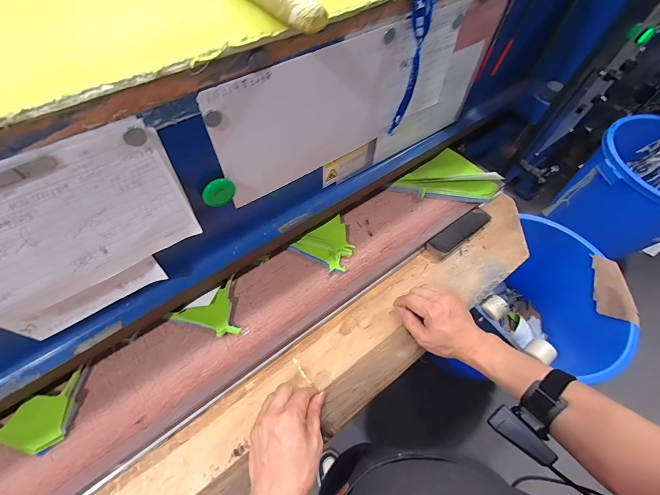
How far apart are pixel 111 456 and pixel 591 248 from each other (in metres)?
1.345

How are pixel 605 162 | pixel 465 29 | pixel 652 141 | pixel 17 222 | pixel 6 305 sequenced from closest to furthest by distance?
pixel 17 222, pixel 6 305, pixel 465 29, pixel 605 162, pixel 652 141

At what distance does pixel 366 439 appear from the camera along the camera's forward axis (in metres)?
1.232

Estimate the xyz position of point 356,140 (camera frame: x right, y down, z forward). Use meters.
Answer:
(0.041, -0.166, 0.467)

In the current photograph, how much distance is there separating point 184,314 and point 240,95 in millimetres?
330

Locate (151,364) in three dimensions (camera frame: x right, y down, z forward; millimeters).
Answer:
(-259, 171, 438)

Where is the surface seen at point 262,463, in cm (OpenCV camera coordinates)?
(-7.6, 24.3, 34.0)

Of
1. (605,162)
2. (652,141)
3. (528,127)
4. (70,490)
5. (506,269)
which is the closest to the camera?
(70,490)

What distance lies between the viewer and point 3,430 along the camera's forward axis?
38.0 centimetres

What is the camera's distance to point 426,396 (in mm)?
1282

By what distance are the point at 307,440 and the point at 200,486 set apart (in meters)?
0.173

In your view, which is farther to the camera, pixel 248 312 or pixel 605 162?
pixel 605 162

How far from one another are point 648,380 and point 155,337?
216.4 centimetres

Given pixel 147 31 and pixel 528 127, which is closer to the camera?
pixel 147 31

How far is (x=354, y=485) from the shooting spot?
17.15 inches

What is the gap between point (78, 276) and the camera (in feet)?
1.038

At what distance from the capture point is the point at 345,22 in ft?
1.003

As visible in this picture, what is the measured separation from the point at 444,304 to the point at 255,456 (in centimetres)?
31.0

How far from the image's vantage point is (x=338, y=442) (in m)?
1.223

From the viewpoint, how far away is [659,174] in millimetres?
1515

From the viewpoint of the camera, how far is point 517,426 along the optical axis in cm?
36.6

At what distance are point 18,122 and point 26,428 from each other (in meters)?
0.393

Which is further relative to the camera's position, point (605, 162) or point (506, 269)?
point (605, 162)
